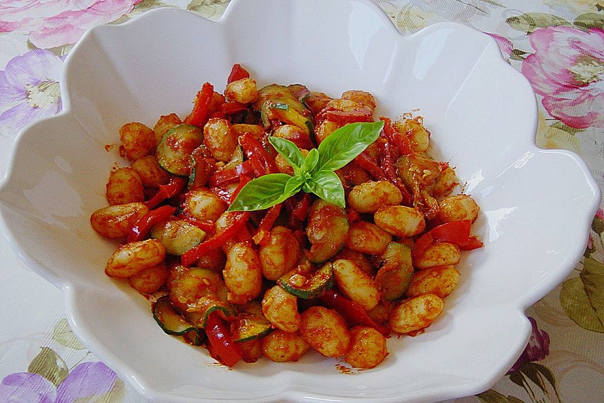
The zucchini slice seen at (x=199, y=295) is roughly 3 centimeters across.
The roasted red pepper seen at (x=350, y=311) is roughly 1 centimeter across.
Of the two objects, the basil leaf seen at (x=346, y=144) and the basil sprig, the larger is the basil sprig.
